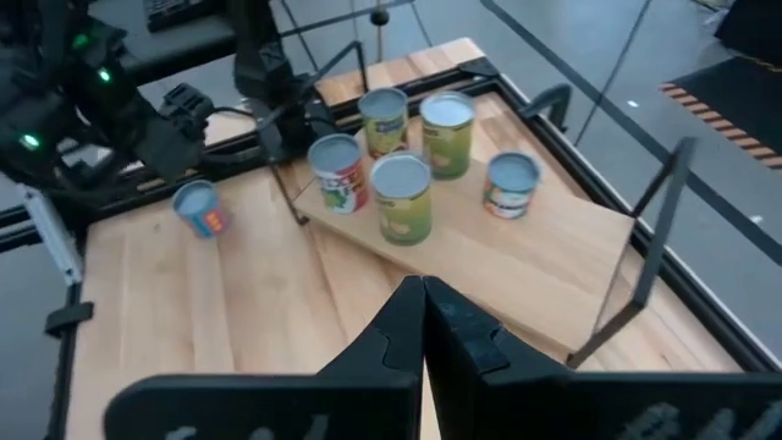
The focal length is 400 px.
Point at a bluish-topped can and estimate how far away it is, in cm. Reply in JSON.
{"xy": [199, 209], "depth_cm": 55.6}
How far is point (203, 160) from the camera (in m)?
0.623
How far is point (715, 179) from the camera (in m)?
1.617
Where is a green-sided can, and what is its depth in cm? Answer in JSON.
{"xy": [446, 108], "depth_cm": 49.7}
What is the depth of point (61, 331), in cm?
52.4
